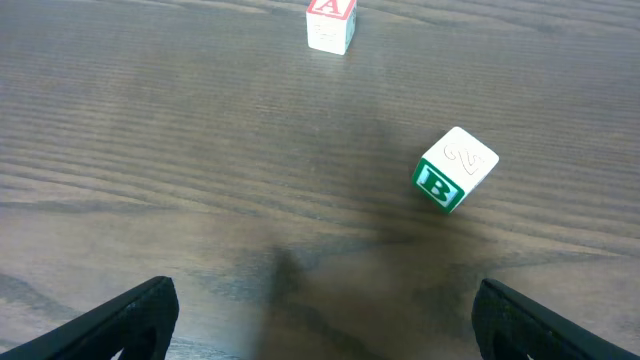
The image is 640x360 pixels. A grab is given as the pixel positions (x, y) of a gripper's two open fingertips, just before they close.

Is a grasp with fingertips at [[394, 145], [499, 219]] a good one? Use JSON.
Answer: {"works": true}

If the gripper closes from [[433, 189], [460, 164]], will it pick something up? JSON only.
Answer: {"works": false, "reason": "too_narrow"}

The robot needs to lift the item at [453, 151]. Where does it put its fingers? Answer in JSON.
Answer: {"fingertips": [[418, 144], [482, 213]]}

